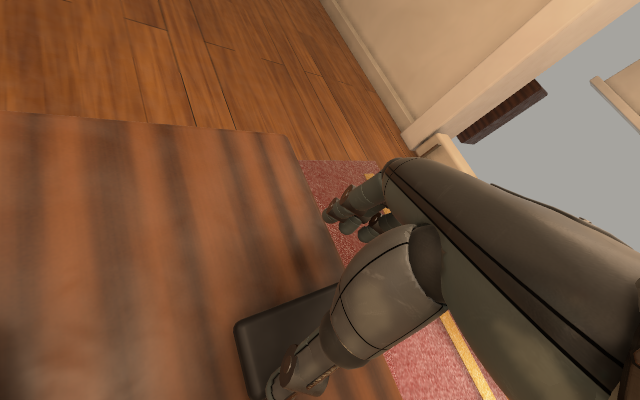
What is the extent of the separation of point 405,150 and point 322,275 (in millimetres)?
1487

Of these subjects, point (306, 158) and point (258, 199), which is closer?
point (258, 199)

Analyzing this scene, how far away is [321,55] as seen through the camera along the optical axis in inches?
62.99

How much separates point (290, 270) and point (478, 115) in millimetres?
1715

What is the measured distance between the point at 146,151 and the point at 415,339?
929 mm

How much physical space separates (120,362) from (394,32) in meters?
2.09

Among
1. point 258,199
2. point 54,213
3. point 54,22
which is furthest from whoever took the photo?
point 54,22

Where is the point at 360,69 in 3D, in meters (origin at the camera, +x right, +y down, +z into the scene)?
(0.296, -0.954, 1.852)

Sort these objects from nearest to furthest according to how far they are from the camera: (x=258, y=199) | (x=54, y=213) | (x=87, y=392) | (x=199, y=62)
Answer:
(x=87, y=392) → (x=54, y=213) → (x=258, y=199) → (x=199, y=62)

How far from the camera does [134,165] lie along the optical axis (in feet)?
0.65

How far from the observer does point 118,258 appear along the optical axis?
0.16 m

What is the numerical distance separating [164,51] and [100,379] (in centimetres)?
106.7

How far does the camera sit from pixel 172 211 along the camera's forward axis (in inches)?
7.74

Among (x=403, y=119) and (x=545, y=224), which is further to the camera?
(x=403, y=119)

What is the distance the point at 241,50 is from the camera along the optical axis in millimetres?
1149

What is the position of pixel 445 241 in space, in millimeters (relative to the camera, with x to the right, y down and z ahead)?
(38, 13, 76)

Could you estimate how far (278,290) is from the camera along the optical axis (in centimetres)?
21.2

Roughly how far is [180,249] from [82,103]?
74.0cm

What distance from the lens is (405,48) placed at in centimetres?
167.3

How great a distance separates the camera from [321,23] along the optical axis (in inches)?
74.24

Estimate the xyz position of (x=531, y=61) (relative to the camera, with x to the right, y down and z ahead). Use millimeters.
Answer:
(984, -644, 1178)

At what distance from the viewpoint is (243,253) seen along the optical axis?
211 mm

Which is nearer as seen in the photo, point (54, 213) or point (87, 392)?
point (87, 392)
